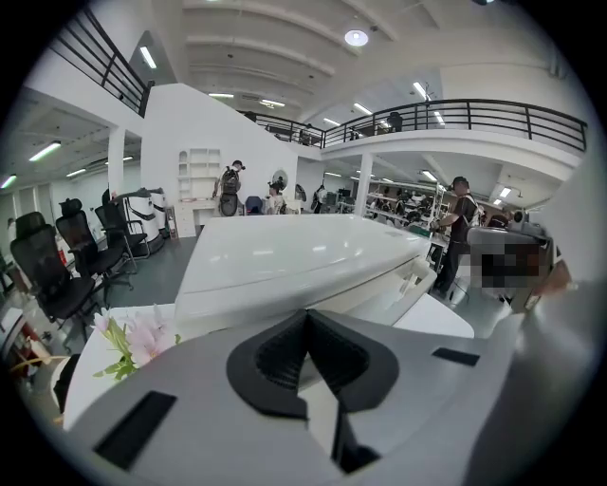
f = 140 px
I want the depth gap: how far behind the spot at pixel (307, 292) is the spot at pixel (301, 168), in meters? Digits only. 5.99
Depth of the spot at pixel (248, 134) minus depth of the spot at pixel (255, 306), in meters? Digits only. 2.71
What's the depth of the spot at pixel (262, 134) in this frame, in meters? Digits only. 2.97
